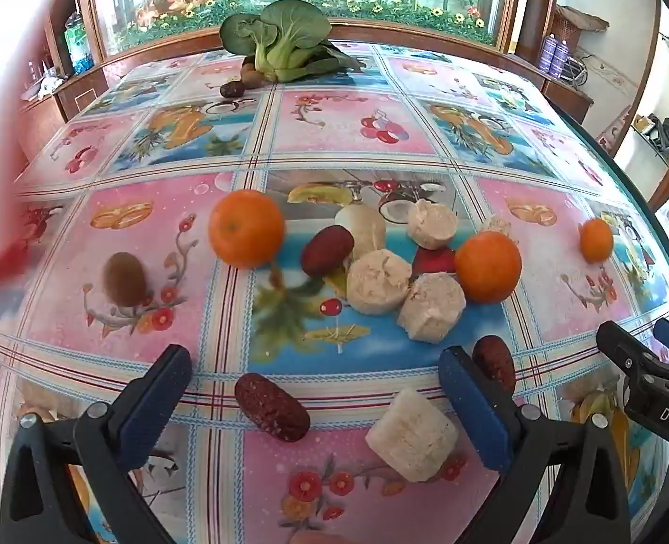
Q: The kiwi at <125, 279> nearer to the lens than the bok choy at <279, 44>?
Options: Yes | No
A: Yes
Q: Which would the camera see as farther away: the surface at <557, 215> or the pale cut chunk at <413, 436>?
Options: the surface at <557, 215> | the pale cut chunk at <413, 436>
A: the surface at <557, 215>
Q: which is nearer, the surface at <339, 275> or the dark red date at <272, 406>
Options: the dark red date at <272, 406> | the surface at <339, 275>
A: the dark red date at <272, 406>
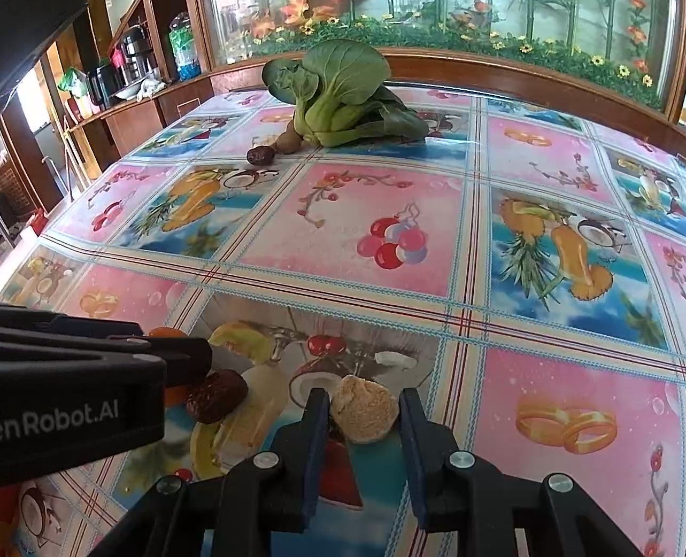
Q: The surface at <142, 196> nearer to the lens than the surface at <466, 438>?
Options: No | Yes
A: No
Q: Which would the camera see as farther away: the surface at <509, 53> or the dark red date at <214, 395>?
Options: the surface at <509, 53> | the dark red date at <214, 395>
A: the surface at <509, 53>
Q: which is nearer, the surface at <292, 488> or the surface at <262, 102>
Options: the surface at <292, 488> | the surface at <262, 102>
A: the surface at <292, 488>
